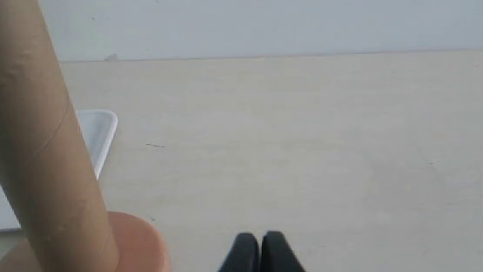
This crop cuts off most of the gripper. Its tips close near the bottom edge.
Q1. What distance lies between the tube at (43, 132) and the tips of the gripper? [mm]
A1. 164 mm.

